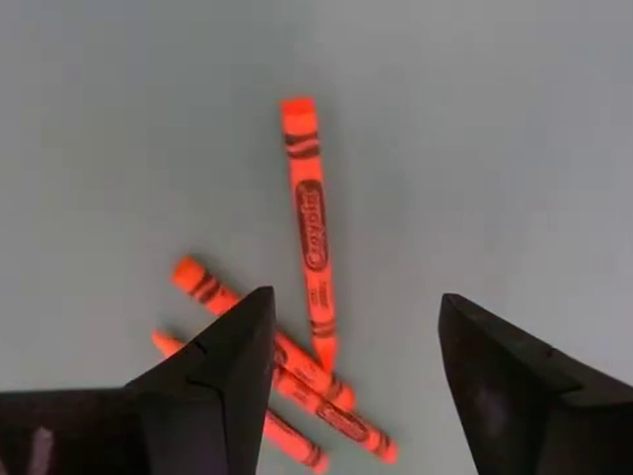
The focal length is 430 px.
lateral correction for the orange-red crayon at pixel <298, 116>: left
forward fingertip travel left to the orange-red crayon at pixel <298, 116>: 0.4 inches
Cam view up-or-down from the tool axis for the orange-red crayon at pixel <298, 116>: up
